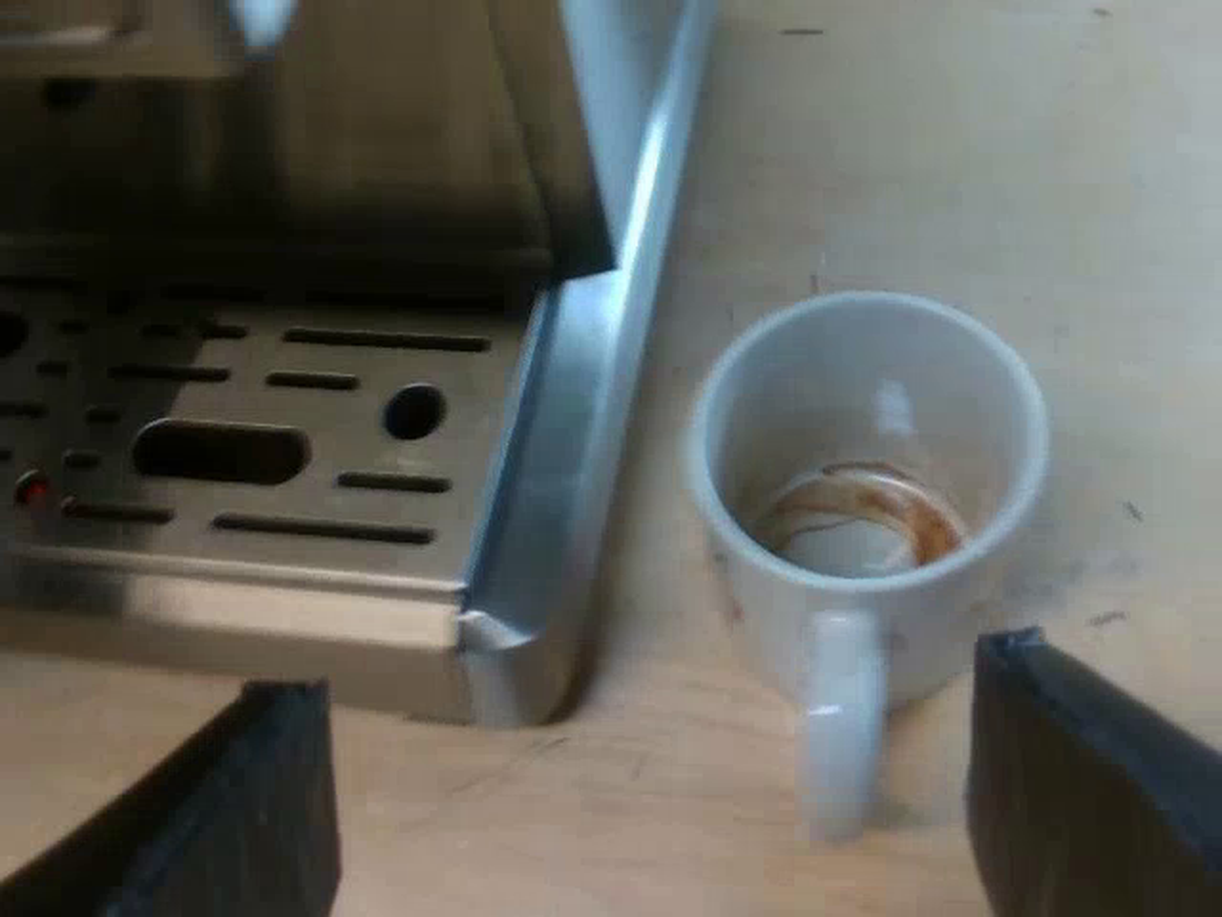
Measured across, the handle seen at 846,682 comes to 18 mm.
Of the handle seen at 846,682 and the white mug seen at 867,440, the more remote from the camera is the white mug.
